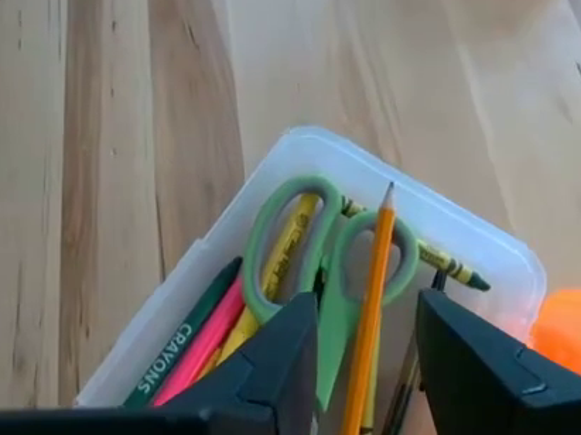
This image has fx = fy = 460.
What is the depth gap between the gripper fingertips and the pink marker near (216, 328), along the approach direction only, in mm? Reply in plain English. The approach-axis offset between the TCP and the pink marker near (216, 328) is 70 millimetres.
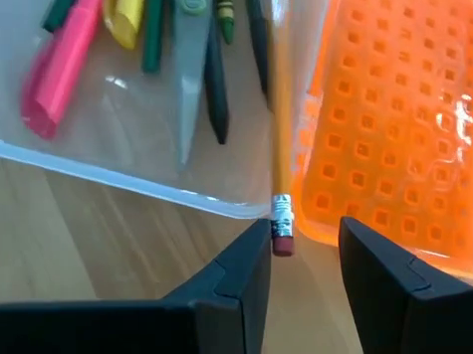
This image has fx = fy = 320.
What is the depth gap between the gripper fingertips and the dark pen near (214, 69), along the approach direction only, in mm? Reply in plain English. The approach-axis offset between the TCP and the dark pen near (214, 69) is 70 millimetres.
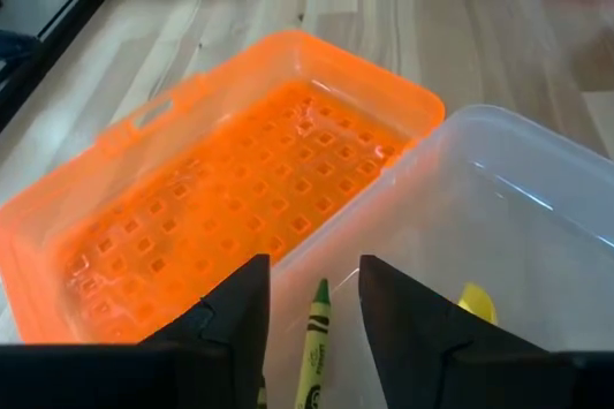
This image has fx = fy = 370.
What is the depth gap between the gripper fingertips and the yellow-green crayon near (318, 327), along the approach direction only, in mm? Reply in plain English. The approach-axis offset between the TCP and the yellow-green crayon near (318, 327) is 33 millimetres.
